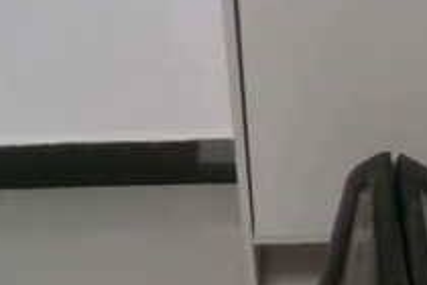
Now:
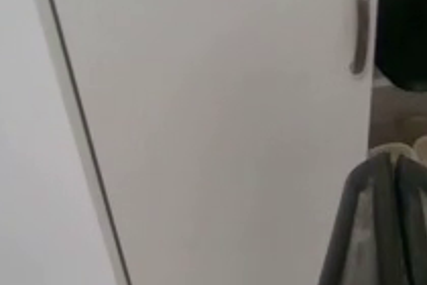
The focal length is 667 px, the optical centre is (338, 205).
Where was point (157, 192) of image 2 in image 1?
out of view
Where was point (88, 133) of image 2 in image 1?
out of view
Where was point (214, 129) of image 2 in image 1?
out of view
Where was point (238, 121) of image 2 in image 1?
out of view
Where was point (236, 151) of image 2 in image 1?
out of view
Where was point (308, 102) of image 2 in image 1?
out of view
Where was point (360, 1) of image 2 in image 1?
out of view
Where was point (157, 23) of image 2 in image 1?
out of view
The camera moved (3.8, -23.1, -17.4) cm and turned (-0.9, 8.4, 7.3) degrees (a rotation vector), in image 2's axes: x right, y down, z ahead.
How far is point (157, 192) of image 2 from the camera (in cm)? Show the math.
Match in image 1: out of view, so can't triangulate
Depth by eye ≈ 57.8 cm
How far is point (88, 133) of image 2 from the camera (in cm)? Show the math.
Match in image 1: out of view, so can't triangulate
Depth by eye ≈ 51.6 cm
